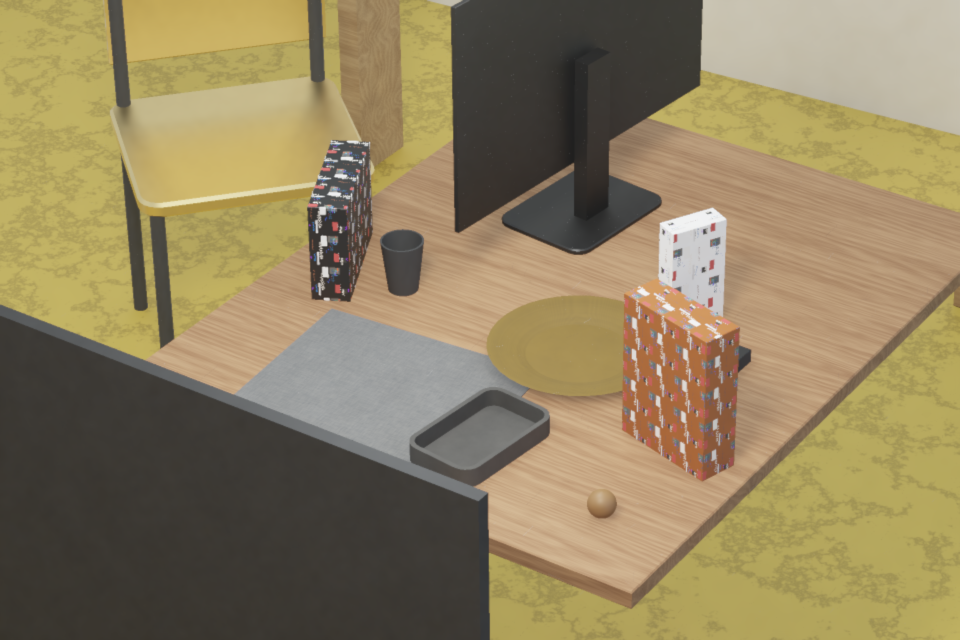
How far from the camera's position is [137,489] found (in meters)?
3.707

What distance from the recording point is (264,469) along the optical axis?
139.73 inches

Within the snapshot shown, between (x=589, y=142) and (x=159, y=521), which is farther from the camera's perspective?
(x=589, y=142)

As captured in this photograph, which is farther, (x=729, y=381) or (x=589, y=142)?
(x=589, y=142)

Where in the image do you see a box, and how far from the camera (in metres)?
(340, 220), 4.339 metres

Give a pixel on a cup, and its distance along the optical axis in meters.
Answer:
[402, 260], 4.381 meters

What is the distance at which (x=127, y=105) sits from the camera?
223.41 inches

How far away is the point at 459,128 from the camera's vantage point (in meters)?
4.288

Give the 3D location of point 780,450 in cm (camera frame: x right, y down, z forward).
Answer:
(41.4, 18.0, 408.5)

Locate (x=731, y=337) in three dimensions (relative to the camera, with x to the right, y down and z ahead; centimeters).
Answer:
(33.3, 2.3, 392.4)

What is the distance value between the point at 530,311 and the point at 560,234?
237mm

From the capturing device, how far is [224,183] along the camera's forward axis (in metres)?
5.422

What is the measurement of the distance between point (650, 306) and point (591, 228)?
61.1 cm

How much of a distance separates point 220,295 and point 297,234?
10.89 inches

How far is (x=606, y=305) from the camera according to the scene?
4.365 metres

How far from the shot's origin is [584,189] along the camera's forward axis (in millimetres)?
4560

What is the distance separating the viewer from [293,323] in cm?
436.5

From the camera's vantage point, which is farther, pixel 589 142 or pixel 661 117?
pixel 661 117

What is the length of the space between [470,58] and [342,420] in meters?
0.555
